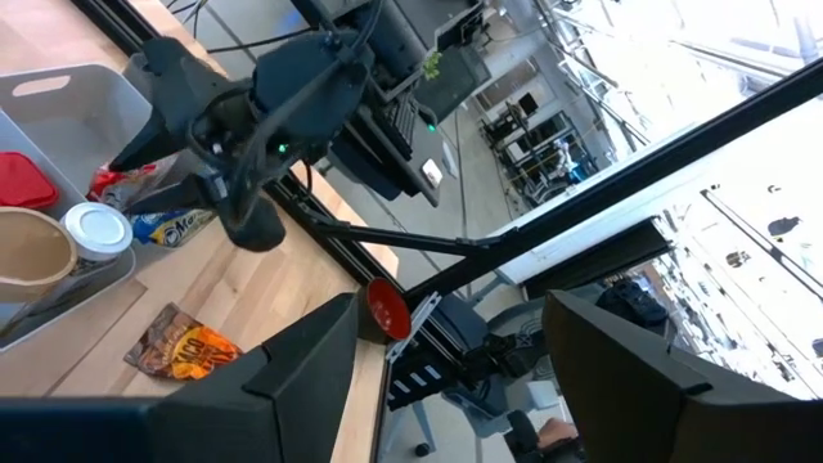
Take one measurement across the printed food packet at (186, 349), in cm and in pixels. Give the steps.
Actual span ≈ 6.4 cm
Endpoints: (168, 377), (202, 326)
Apparent span = √((202 - 168)² + (377 - 326)²) = 61 px
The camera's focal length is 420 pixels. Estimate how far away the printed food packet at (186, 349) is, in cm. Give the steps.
Distance = focal length × actual span / apparent span = 420 × 6.4 / 61 = 44.1 cm
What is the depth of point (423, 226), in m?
3.120
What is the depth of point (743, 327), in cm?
360.0
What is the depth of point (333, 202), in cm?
82.3
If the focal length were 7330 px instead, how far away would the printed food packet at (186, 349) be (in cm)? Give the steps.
Distance = focal length × actual span / apparent span = 7330 × 6.4 / 61 = 769.0 cm
